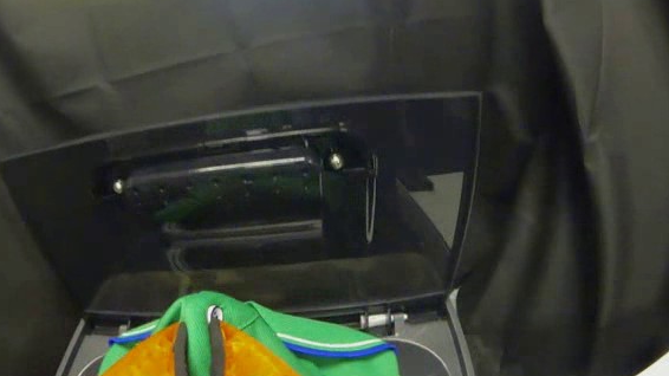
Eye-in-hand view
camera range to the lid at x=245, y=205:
267 mm
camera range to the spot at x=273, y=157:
245 mm
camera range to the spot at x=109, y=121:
743 mm
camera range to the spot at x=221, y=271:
307 mm
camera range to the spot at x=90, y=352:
298 mm
